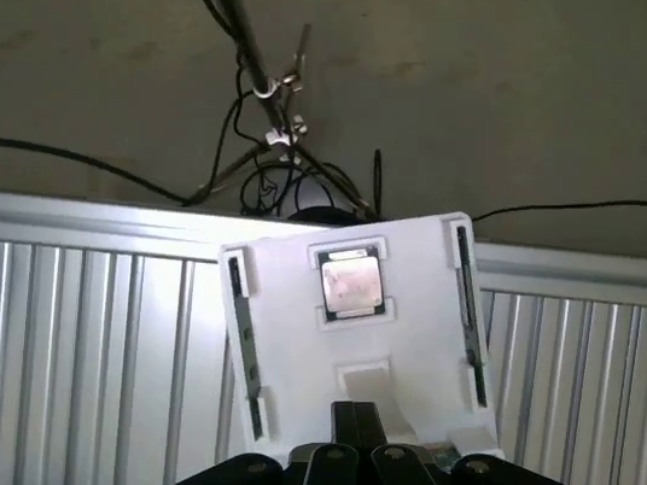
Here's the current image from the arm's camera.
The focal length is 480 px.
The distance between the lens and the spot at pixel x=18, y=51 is 1.21 meters.
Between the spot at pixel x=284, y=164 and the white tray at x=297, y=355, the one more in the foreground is the white tray at x=297, y=355.
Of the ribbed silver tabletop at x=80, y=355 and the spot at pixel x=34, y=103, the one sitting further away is the spot at pixel x=34, y=103.
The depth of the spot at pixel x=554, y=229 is 1.26 meters.
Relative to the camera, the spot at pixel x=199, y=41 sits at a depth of 1.22 meters.
